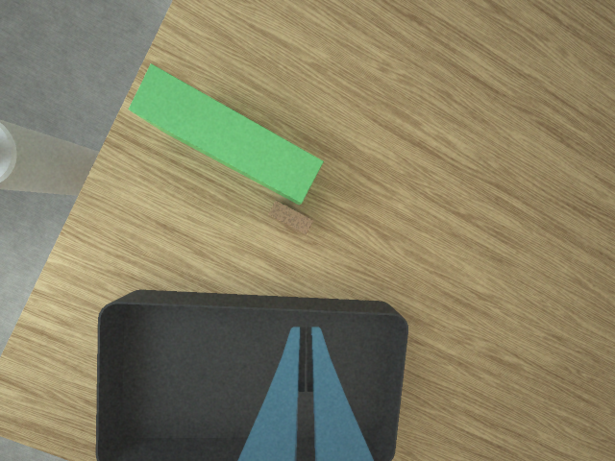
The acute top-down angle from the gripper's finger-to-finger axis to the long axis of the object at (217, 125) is 28 degrees.
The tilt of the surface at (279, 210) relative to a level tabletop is 0 degrees.
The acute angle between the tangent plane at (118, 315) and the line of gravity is 0 degrees.
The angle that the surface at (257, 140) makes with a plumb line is 90 degrees.
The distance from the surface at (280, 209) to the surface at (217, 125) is 11.8 centimeters.
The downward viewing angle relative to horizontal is 84 degrees.
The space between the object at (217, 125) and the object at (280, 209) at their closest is 1.0 centimeters.
